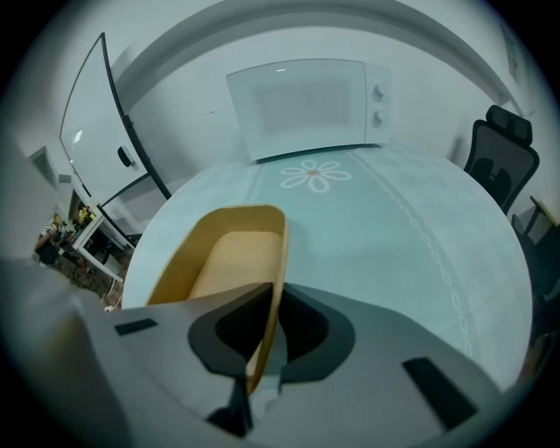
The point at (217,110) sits 550 mm from the camera.
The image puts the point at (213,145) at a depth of 687 mm.
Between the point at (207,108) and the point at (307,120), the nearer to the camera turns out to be the point at (307,120).
